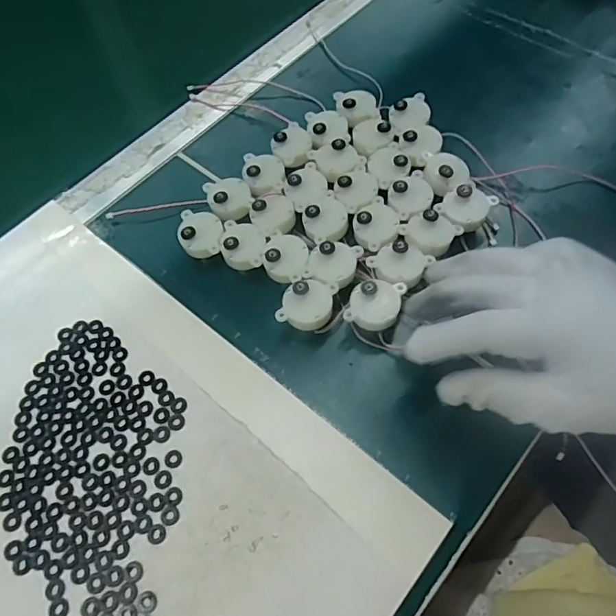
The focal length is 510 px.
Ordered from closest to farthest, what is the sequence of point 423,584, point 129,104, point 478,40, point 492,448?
point 423,584 < point 492,448 < point 478,40 < point 129,104

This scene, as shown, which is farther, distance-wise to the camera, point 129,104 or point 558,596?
point 129,104

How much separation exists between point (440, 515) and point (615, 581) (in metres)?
0.242

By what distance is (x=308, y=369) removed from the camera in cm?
33.5

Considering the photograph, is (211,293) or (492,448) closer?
(492,448)

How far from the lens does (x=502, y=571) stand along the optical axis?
0.407 meters

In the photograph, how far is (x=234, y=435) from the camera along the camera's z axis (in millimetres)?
315

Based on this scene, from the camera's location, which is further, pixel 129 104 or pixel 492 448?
pixel 129 104

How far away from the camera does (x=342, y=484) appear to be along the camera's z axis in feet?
0.974

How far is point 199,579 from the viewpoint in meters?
0.277

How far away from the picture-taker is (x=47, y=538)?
0.955ft

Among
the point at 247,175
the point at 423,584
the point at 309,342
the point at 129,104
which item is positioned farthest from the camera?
the point at 129,104

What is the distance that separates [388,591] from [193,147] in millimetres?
360

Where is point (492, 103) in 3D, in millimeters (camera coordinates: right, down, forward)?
(159, -176, 436)

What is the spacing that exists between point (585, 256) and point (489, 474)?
0.440ft

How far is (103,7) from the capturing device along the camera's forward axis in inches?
31.26

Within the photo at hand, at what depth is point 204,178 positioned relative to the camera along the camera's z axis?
41.8 centimetres

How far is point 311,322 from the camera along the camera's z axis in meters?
0.323

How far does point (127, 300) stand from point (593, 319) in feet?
0.962

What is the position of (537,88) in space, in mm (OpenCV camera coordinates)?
(201, -193, 444)

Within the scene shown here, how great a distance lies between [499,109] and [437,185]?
4.92 inches

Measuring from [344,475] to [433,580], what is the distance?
2.83 inches

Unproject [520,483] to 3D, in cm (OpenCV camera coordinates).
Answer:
(19.2, 15.8, 45.6)
